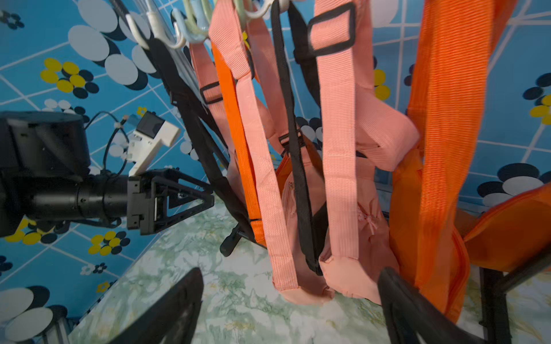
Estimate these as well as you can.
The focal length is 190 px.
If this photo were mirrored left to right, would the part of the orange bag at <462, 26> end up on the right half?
no
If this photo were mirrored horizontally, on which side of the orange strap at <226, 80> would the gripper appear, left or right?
left
